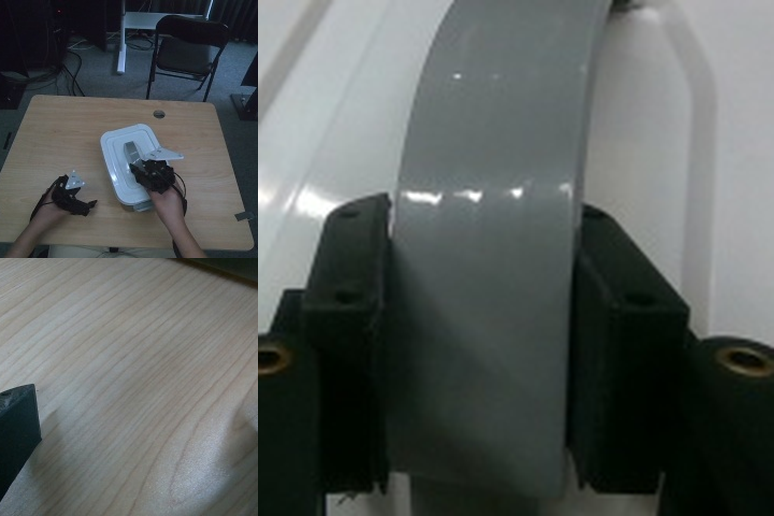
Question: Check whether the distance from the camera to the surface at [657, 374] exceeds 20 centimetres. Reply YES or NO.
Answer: NO

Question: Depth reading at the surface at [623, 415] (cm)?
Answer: 8.1 centimetres

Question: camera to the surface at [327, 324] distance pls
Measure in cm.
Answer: 7.2 centimetres

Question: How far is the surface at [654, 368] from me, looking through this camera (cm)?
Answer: 8.0 centimetres

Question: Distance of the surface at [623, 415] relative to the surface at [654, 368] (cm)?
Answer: 0.7 centimetres

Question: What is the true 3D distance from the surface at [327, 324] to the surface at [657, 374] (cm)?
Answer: 3.7 centimetres

